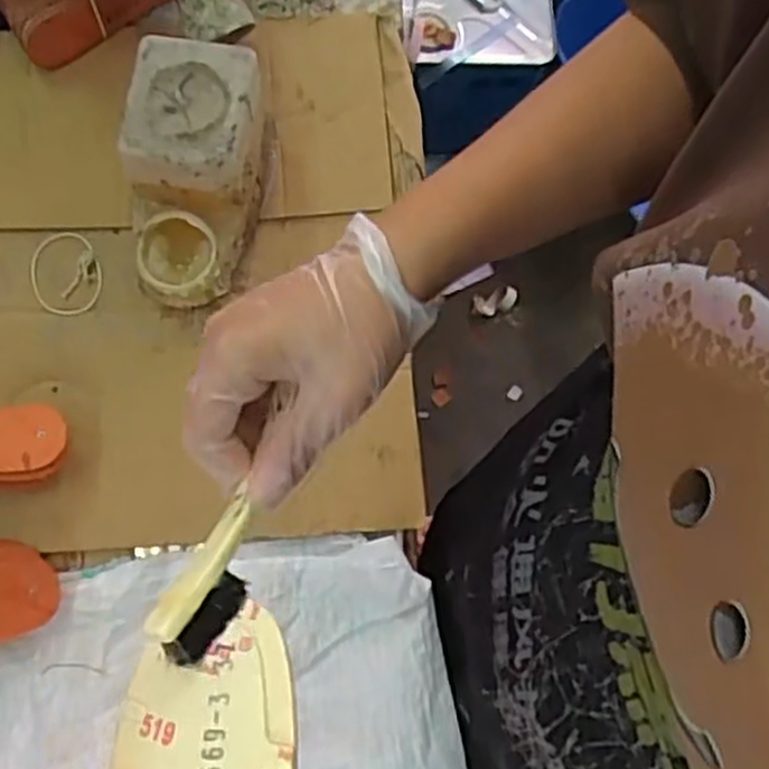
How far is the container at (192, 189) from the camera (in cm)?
73.2
